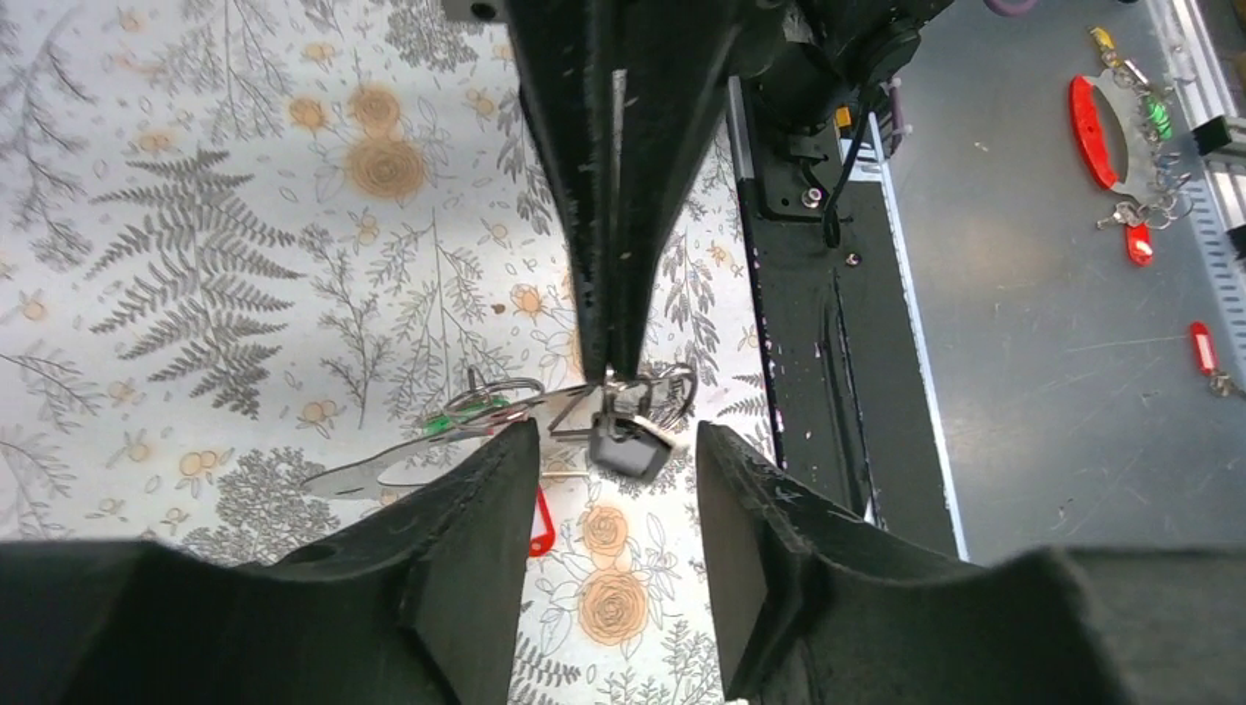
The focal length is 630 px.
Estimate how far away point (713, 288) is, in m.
0.423
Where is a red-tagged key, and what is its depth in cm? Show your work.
Location: (1205, 348)
Edges: (1198, 322), (1209, 374)
Size in the image = √((1209 − 1198)² + (374 − 322)²) = 53 px
True size ≈ 4.6 cm
Distance = focal length × true size ÷ size in the image = 630 × 4.6 ÷ 53 = 54.7 cm
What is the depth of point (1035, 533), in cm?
44.0
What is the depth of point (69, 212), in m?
0.327
